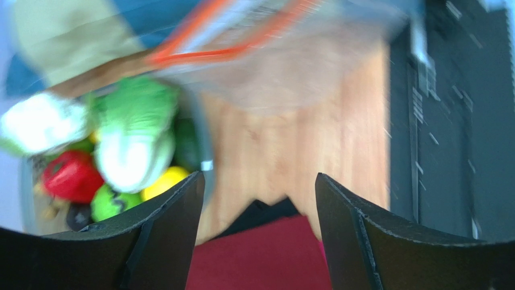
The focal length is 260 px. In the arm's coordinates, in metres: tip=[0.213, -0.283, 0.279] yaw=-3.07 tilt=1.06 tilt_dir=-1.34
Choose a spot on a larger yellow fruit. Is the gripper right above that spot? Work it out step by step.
Larger yellow fruit: at (176, 173)
Where the gripper would land: (307, 187)
Error right in the picture ≈ -0.188 m
Error up in the picture ≈ 0.018 m
Picture right, in the arm's axes = (cos(yaw), sin(yaw)) = (cos(-3.07), sin(-3.07)) = (-0.997, -0.072)
Picture up, in the arm's axes = (-sin(yaw), cos(yaw)) = (0.072, -0.997)
Move = error right * picture right + error up * picture up = -0.188 * (-0.997, -0.072) + 0.018 * (0.072, -0.997) = (0.189, -0.004) m
New position = tip + move = (0.213, -0.283) + (0.189, -0.004) = (0.402, -0.287) m
Distance to move = sqrt(0.189^2 + (-0.004)^2) = 0.189 m
Lined up (within 0.02 m)? 0.189 >= 0.02, so no
